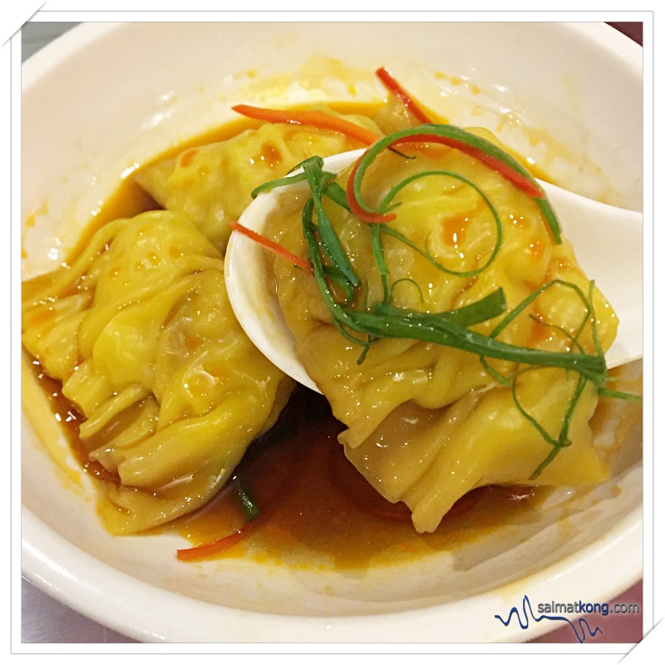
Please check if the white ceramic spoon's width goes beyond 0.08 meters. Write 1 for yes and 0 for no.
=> 0
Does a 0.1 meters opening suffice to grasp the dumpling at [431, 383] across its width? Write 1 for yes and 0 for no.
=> 1
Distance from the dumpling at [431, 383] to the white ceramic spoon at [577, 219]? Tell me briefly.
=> Looks like 0.047 meters.
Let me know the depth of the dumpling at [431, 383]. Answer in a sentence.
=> The depth is 0.140 meters.
